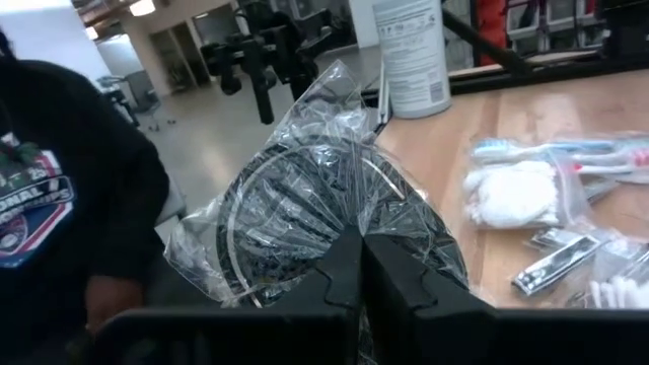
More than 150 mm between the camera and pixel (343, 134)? No
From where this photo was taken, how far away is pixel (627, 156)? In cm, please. 28.9 cm
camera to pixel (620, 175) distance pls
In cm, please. 28.9 cm
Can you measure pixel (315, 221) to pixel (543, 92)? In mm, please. 572 mm
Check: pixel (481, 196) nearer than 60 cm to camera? Yes
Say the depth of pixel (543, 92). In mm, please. 525 mm
